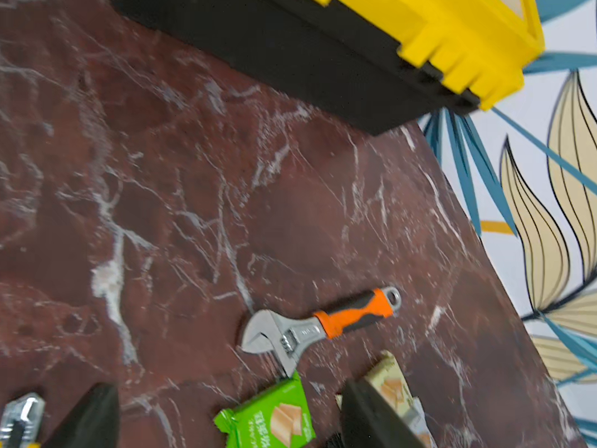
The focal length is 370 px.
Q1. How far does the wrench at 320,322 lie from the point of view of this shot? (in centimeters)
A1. About 35.5 centimeters.

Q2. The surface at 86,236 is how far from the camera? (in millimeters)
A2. The camera is 242 millimeters from the surface at 86,236.

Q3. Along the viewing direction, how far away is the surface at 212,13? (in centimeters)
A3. Estimated at 28.4 centimeters.

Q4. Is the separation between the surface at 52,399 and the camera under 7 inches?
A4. no

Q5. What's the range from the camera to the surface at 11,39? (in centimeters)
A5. Around 22.5 centimeters.

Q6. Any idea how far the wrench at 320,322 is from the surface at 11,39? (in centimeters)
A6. About 32.8 centimeters, straight-line.

